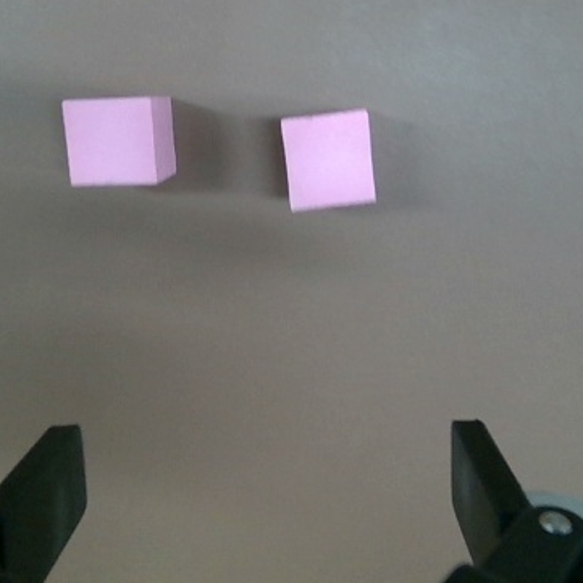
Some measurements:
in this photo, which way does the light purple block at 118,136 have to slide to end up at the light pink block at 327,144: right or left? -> right
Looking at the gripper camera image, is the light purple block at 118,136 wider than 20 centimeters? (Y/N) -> N
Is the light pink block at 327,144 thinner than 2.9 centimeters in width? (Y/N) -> N
